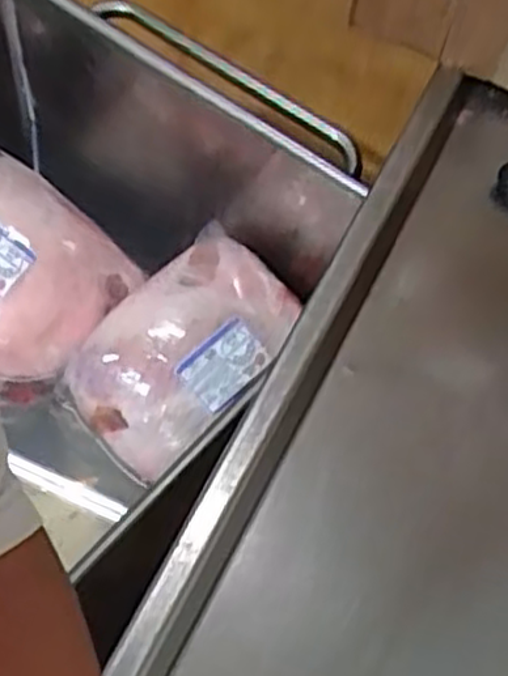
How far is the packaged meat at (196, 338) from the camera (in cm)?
112.6
